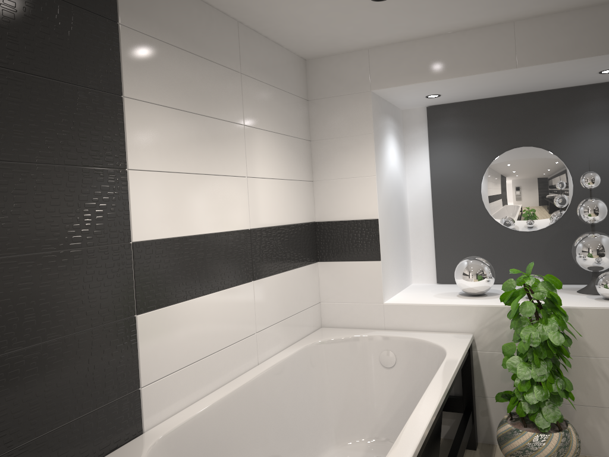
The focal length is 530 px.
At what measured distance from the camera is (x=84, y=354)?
178 centimetres

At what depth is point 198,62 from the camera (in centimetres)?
248

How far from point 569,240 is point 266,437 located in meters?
2.52

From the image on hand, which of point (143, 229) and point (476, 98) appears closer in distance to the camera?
point (143, 229)

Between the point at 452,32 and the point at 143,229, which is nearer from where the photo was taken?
the point at 143,229

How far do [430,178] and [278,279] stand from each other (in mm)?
1676

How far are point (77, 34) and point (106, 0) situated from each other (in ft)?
0.74

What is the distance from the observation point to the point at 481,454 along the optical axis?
308 centimetres

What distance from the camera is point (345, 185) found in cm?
355

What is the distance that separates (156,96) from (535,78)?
8.05 feet

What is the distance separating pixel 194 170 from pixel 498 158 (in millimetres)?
2468

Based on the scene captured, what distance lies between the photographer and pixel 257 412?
2589 millimetres

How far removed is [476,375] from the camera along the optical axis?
3233mm

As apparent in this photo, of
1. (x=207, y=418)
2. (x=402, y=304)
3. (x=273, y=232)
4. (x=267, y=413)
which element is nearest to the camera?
(x=207, y=418)

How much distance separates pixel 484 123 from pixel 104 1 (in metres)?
2.90

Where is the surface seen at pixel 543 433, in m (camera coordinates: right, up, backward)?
(1.24, -1.15, -2.73)

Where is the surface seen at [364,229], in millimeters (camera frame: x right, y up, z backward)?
(401, -125, -3504)

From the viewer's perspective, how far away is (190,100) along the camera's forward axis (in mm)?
2409

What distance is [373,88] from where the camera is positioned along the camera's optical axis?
3454 mm

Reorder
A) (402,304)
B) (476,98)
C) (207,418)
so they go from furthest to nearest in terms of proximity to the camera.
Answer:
(476,98), (402,304), (207,418)

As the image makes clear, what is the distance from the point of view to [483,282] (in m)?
3.43

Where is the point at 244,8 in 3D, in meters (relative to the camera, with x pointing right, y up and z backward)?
(-0.31, 1.03, -2.68)
